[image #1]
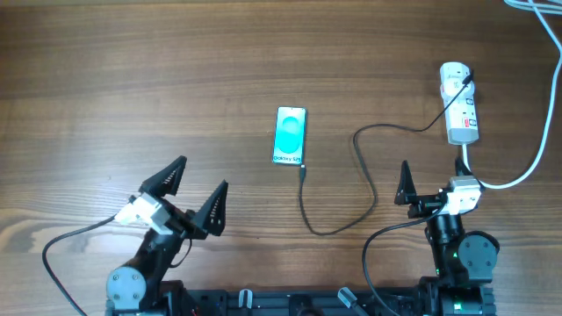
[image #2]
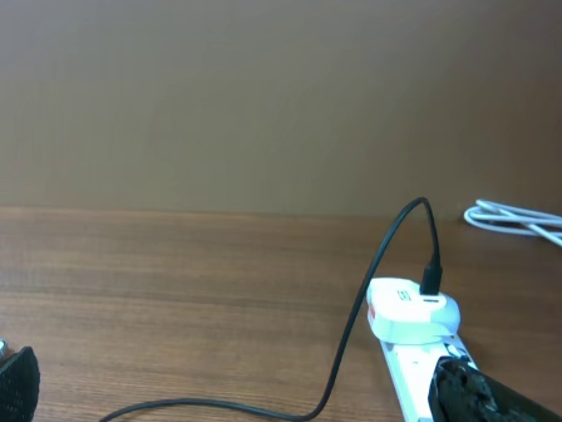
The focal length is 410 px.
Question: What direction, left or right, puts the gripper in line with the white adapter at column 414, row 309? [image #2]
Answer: right

